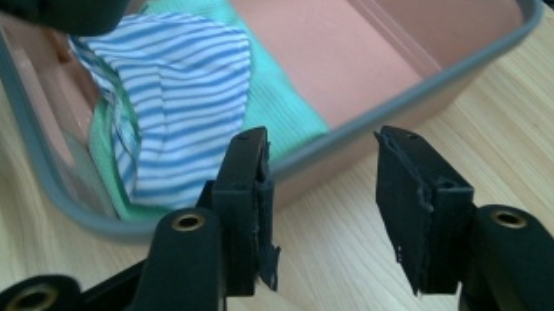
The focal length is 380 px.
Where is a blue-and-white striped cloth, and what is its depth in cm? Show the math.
Pixel: (166, 65)
Edges: (113, 127), (249, 77)
Apparent span = √((249 − 113)² + (127 − 77)²) = 145 px
Real span ≈ 8.4 cm
Depth = focal length × real span ÷ apparent span = 380 × 8.4 ÷ 145 = 22.0 cm
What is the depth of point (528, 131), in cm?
28.2
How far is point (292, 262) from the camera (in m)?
0.212
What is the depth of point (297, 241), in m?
0.219
